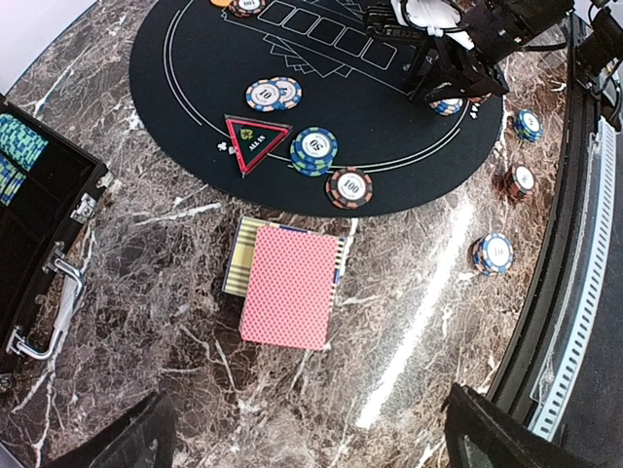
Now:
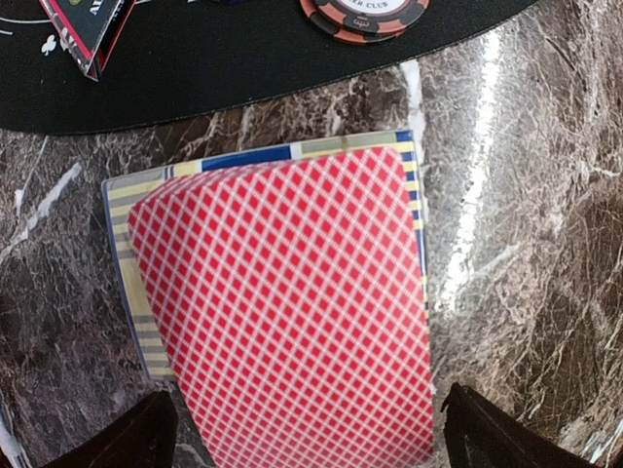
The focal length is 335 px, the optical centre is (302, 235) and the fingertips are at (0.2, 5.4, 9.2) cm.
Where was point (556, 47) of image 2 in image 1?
[421, 226]
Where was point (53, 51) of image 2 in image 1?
[224, 150]
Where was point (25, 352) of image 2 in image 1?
[133, 270]
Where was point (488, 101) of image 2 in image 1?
[380, 240]
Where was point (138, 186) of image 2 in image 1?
[255, 223]
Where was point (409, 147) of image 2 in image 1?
[342, 243]
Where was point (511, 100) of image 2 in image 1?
[390, 242]
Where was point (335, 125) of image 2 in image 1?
[322, 232]
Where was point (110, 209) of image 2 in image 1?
[241, 226]
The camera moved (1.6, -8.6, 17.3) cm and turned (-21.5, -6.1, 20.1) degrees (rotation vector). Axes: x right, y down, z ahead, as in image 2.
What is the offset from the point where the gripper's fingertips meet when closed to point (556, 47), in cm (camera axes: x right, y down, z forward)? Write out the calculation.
Same point in image 1: (421, 226)
Lens distortion: too large to triangulate
Depth ≈ 9.0 cm
Right of the camera ≈ 10.0 cm
Down from the camera ≈ -7.4 cm
From the fingertips = (right, down, depth) − fingertips = (10.0, -7.4, 9.0) − (0.2, 5.4, 9.2) = (9.8, -12.8, -0.2) cm
Between the fingers? no
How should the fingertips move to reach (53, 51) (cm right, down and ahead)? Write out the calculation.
Same point in image 1: (224, 150)
Lens distortion: too large to triangulate
Depth ≈ 9.7 cm
Right of the camera ≈ -10.4 cm
Down from the camera ≈ -7.7 cm
From the fingertips = (right, down, depth) − fingertips = (-10.4, -7.7, 9.7) − (0.2, 5.4, 9.2) = (-10.6, -13.1, 0.5) cm
Between the fingers? no
